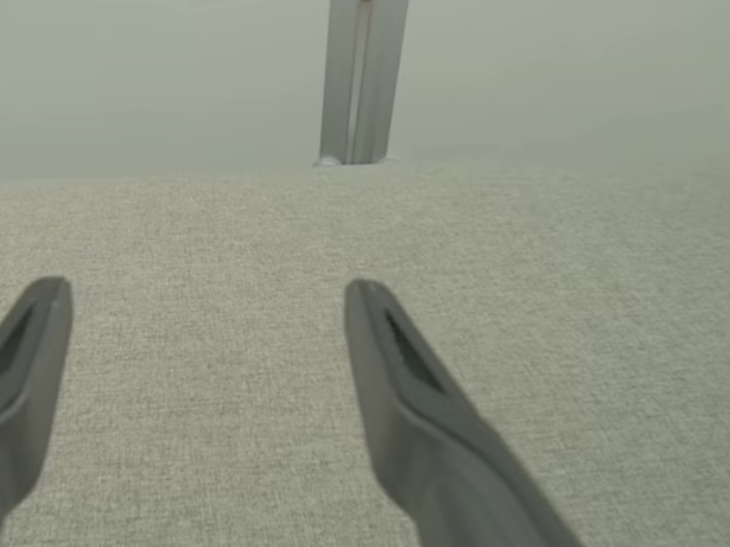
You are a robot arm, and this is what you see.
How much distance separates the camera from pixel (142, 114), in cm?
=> 70.8 centimeters
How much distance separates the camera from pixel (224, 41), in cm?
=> 69.3 centimeters
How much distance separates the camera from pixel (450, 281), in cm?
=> 34.7 centimeters
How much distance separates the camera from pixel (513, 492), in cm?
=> 7.9 centimeters
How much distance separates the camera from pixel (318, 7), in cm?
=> 70.5 centimeters
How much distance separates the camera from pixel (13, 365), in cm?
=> 7.7 centimeters
